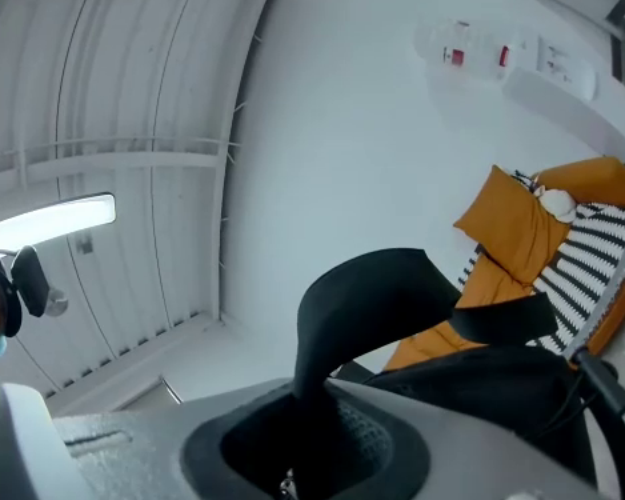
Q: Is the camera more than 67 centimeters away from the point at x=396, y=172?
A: No.
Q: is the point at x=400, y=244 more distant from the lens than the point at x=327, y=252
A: No.
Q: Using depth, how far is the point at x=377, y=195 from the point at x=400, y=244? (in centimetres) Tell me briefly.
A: 13.3 centimeters or so.
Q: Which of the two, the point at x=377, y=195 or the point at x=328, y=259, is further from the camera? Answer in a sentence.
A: The point at x=328, y=259 is deeper.
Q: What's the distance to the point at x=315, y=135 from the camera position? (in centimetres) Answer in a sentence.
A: I'd say 49.8 centimeters.
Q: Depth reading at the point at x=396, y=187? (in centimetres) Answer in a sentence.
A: I'd say 45.0 centimeters.
